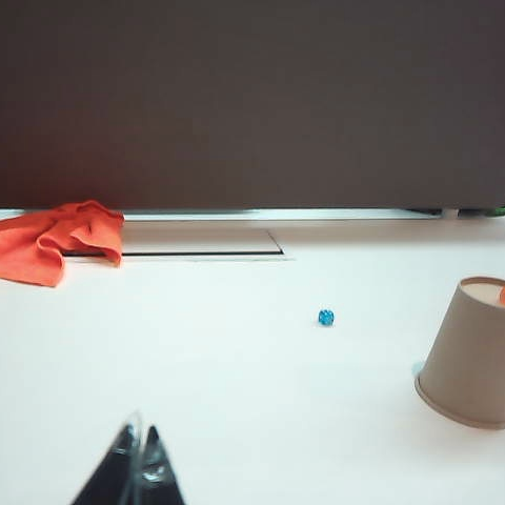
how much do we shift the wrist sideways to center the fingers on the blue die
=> About 146 mm to the right.
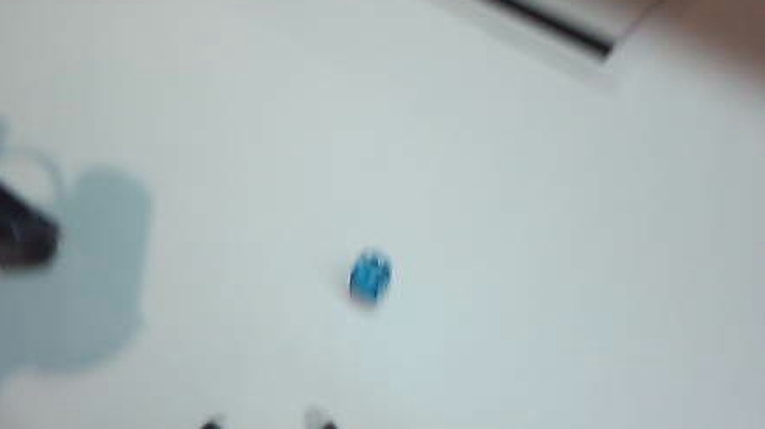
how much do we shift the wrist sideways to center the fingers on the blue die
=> About 16 mm to the right.
